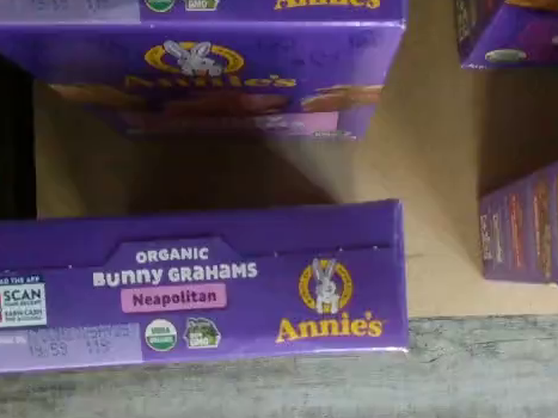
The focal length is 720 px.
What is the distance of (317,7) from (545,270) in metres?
0.146

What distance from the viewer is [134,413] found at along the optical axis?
18.99 inches

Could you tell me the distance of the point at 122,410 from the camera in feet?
1.585

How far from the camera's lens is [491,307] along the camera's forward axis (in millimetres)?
407

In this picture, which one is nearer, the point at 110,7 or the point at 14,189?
the point at 110,7

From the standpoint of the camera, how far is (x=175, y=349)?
213mm

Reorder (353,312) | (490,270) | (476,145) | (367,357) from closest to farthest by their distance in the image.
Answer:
1. (353,312)
2. (490,270)
3. (476,145)
4. (367,357)

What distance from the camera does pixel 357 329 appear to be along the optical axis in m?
0.210

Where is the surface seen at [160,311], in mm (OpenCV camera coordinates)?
(-35, 30, 212)

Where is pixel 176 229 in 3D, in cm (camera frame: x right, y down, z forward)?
(-3.1, 0.6, 21.3)

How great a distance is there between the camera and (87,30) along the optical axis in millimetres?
224

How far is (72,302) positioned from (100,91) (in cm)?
11.4

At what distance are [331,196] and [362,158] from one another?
28 mm

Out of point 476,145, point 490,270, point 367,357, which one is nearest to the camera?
point 490,270

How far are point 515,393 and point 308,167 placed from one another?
0.202 meters

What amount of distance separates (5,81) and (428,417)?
0.328 meters

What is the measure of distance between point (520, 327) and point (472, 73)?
0.556ft

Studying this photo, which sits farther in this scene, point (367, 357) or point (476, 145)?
point (367, 357)

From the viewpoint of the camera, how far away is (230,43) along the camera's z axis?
233 mm

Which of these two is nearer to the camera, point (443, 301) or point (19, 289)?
point (19, 289)

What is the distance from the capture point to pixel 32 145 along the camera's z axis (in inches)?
16.56

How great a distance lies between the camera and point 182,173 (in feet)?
1.375

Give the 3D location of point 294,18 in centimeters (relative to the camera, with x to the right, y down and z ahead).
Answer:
(0.5, -5.6, 21.8)
